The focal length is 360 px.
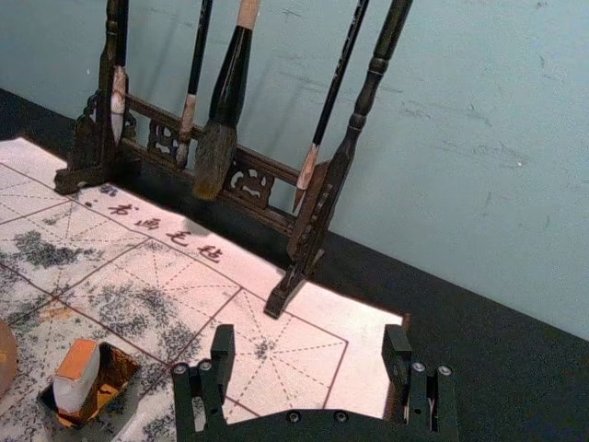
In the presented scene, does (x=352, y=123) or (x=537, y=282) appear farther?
(x=537, y=282)

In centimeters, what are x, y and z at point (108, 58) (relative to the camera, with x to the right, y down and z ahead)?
(-17.4, -15.4, 33.9)

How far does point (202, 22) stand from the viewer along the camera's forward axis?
280 mm

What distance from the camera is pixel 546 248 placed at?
0.38 meters

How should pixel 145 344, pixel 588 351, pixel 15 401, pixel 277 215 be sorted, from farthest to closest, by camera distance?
pixel 588 351, pixel 277 215, pixel 145 344, pixel 15 401

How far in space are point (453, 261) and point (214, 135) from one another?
0.997 feet

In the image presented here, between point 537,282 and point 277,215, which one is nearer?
point 277,215

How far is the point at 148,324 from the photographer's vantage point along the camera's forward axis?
259 millimetres

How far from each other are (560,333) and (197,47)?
1.521 feet

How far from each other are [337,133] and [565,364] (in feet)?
1.07

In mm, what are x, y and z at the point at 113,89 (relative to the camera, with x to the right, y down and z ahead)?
(-167, -123, 336)

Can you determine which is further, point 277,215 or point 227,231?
point 227,231

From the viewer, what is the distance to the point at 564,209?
363mm

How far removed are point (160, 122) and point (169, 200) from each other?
9.6cm

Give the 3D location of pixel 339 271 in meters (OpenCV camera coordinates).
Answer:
(0.049, 0.053, 0.382)

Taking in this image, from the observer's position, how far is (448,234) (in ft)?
1.35

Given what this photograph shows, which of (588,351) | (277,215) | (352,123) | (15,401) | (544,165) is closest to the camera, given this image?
(15,401)

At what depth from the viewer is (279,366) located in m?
0.26

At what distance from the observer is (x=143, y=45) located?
0.46 meters

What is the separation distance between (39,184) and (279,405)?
0.33m

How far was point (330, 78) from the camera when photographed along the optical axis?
15.54 inches

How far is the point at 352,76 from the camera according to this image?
387 mm

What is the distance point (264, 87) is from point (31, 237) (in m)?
0.28
